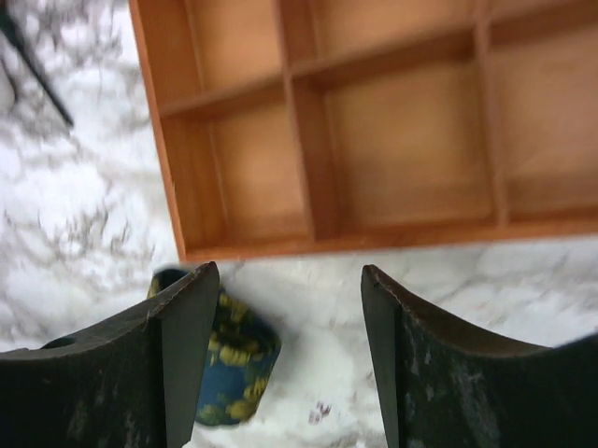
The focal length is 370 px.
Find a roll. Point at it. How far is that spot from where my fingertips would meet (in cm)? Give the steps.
Where the fingertips would meet: at (287, 274), depth ≈ 14.9 cm
Roll: at (229, 374), depth ≈ 20.9 cm
Ahead = object depth − fingertip depth = 20.9 − 14.9 = 6.0 cm
Right of the fingertips ≈ -3.6 cm
Down from the fingertips ≈ 6.6 cm
Straight-line distance = √(ahead² + right² + down²) = √(6.0² + (-3.6)² + 6.6²) = 9.6 cm
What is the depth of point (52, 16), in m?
0.293
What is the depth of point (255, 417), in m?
0.280
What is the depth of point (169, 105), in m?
0.210
